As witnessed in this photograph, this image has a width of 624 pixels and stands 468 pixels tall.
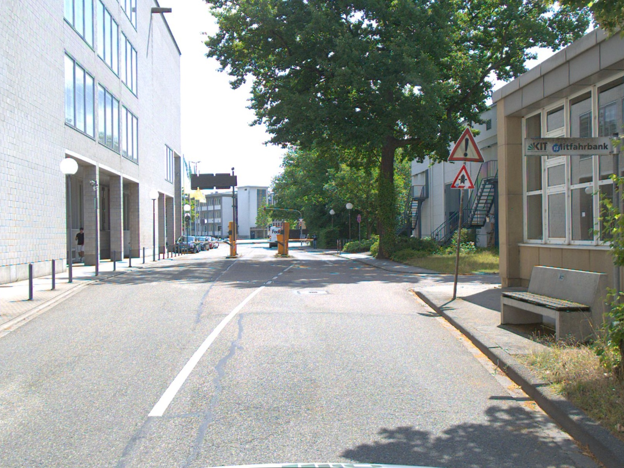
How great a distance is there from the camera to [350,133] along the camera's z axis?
28613mm

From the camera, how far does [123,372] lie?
6937mm

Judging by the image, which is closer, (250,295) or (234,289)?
(250,295)

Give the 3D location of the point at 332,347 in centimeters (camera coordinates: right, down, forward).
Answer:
(27, 144, 840)

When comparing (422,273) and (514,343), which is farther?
(422,273)

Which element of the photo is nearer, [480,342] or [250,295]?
[480,342]

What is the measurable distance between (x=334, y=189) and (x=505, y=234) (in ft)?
159

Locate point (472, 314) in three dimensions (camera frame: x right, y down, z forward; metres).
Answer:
(2.85, 1.36, 11.23)

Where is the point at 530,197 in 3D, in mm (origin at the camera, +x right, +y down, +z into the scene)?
(5649, -894, 16385)

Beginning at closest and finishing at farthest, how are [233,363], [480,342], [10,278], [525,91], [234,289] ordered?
[233,363]
[480,342]
[525,91]
[234,289]
[10,278]

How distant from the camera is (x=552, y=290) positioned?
370 inches

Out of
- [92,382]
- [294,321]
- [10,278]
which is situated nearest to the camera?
[92,382]

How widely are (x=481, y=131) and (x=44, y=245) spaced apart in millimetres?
27555

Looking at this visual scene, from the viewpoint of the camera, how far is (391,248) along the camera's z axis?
34329mm

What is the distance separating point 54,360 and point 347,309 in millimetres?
6416

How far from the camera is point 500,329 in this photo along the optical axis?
370 inches

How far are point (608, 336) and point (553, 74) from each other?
919 centimetres

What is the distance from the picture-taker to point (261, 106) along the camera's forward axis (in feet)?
125

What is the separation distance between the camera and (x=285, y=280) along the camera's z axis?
68.4ft

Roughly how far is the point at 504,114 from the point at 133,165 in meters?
28.6

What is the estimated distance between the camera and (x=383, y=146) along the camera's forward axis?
34.4 metres

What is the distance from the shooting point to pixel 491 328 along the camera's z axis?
369 inches

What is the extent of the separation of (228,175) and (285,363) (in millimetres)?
36887
